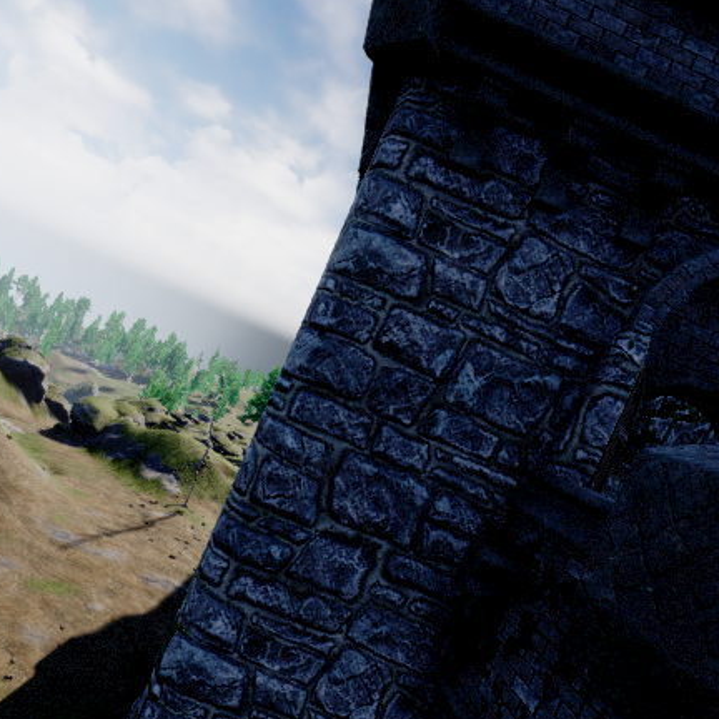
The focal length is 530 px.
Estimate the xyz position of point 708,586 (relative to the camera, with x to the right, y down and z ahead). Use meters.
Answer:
(2.09, 1.37, 3.15)

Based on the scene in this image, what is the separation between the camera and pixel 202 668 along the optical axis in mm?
5655

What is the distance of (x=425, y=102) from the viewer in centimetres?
593

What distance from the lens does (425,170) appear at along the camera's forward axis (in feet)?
19.3

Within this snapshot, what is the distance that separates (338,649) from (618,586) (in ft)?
10.9

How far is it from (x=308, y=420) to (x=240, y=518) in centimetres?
134

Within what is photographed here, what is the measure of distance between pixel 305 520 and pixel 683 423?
9.75 m

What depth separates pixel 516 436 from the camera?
5.86m

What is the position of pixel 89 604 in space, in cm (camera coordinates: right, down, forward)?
(-924, 842, 1747)

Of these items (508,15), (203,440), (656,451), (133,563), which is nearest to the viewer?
(656,451)

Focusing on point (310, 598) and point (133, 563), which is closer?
point (310, 598)

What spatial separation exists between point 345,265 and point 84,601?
57.7 feet

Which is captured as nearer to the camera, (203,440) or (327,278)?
(327,278)

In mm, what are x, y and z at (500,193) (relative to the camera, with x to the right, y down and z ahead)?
(1515, -1764, 5913)

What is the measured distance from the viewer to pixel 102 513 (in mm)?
26112

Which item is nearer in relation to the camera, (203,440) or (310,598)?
(310,598)

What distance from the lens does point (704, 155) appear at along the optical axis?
223 inches

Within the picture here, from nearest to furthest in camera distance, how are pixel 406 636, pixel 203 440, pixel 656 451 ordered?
pixel 656 451
pixel 406 636
pixel 203 440

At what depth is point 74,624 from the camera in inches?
634

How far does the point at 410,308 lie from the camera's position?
230 inches

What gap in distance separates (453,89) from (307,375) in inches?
135

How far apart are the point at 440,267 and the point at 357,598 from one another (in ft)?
12.3

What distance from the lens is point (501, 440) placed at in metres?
5.85
